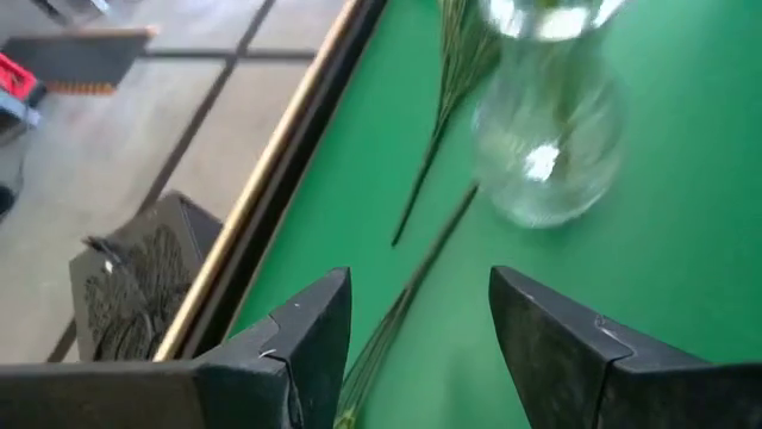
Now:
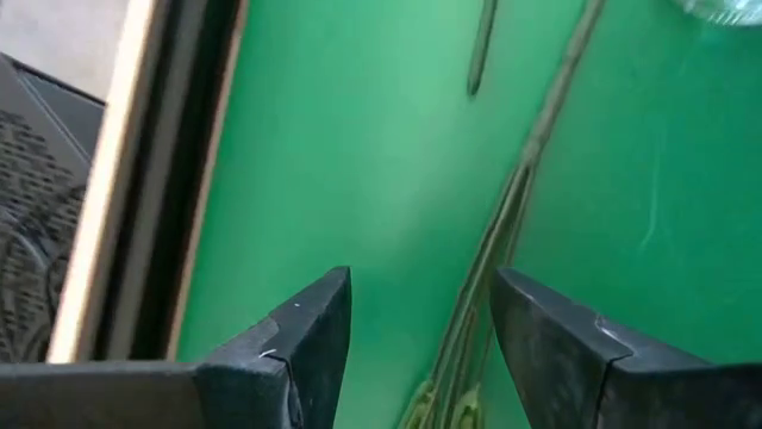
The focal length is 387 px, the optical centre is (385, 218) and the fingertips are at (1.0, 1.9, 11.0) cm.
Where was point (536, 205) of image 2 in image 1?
[417, 307]
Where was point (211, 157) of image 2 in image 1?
[259, 264]
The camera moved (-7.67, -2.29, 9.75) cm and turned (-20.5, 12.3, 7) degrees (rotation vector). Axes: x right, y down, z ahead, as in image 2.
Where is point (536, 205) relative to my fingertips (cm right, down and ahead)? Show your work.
Same point in image 1: (417, 307)
Lens distortion: small
With the camera's turn undone = (417, 307) rotated by (20.5, -12.3, -7) degrees = (335, 167)
Disparity in x = 335 - 536 = -201 px
Pixels from centre = 335 - 385 = -50 px
Depth = (focal length * move right - pixels from centre * move ahead) / disparity = (387 * (-7.67) - (-50) * 9.75) / (-201) = (-2968.29 - (-487.5)) / (-201) = -2480.79 / (-201) = 12.3 cm
Right of the camera = (x - centre x) * depth / focal length = (536 - 385) * 12.3 / 387 = 4.8 cm
Down from the camera = (y - centre y) * depth / focal length = (205 - 218) * 12.3 / 387 = -0.4 cm
Offset = (right, down, depth) - fingertips = (4.8, -0.4, 12.3) - (1.0, 1.9, 11.0) = (3.8, -2.3, 1.3) cm
If I closed now, would that point be between the fingertips? no
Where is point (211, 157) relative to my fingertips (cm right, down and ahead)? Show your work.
Same point in image 1: (259, 264)
Lens distortion: small
With the camera's turn undone = (259, 264) rotated by (20.5, -12.3, -7) degrees = (154, 144)
Disparity in x = 154 - 211 = -57 px
Pixels from centre = 154 - 385 = -231 px
Depth = (focal length * move right - pixels from centre * move ahead) / disparity = (387 * (-7.67) - (-231) * 9.75) / (-57) = (-2968.29 - (-2252.25)) / (-57) = -716.04 / (-57) = 12.6 cm
Right of the camera = (x - centre x) * depth / focal length = (211 - 385) * 12.6 / 387 = -5.7 cm
Down from the camera = (y - centre y) * depth / focal length = (157 - 218) * 12.6 / 387 = -2.0 cm
Offset = (right, down, depth) - fingertips = (-5.7, -2.0, 12.6) - (1.0, 1.9, 11.0) = (-6.7, -3.9, 1.6) cm
If I closed now, would that point be between the fingertips? no
